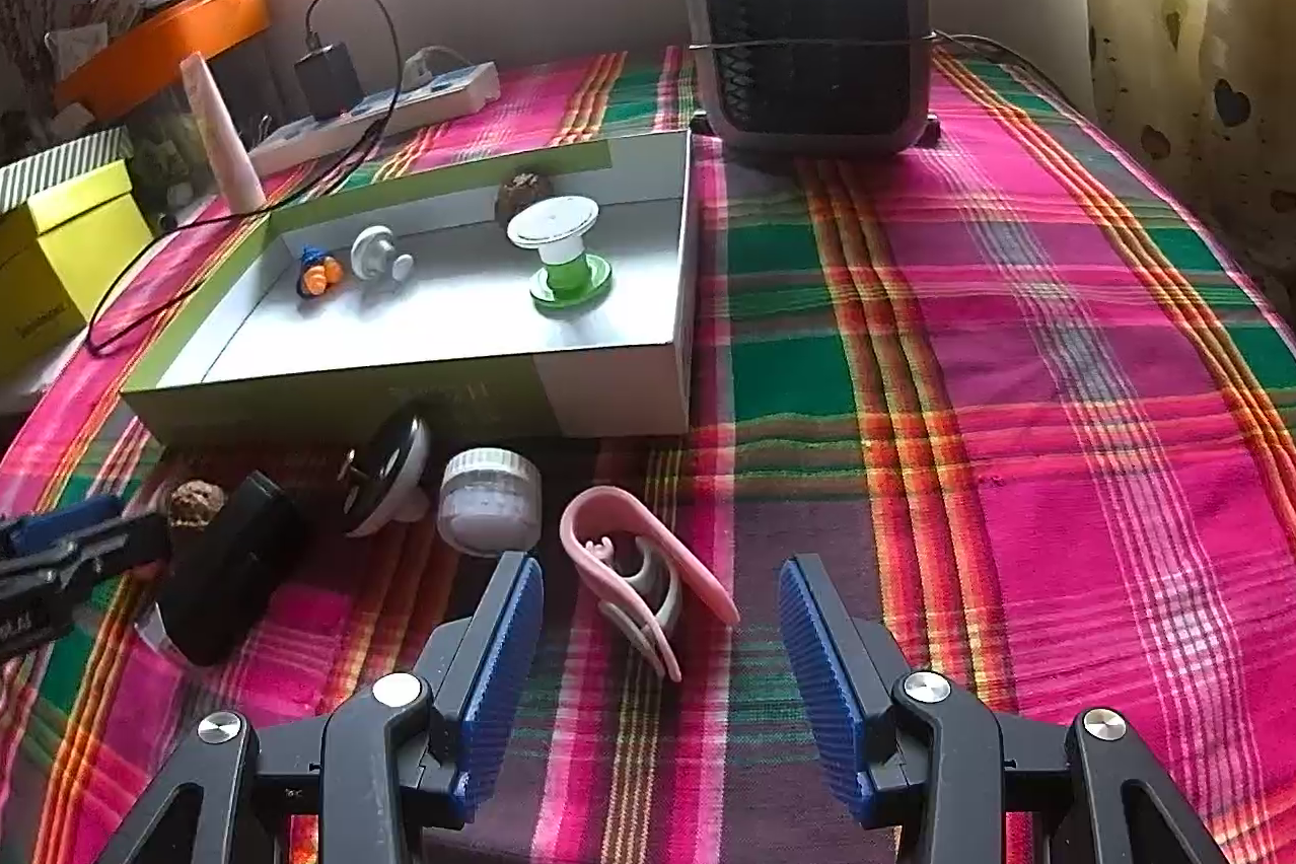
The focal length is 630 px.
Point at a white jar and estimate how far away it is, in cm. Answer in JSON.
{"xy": [489, 497], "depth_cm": 14.8}
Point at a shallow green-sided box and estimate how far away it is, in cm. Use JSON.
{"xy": [416, 390], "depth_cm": 17.5}
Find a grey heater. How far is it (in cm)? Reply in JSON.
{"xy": [806, 36], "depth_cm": 24.3}
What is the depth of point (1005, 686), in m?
0.12
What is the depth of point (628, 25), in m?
0.55
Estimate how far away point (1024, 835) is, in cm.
9.2
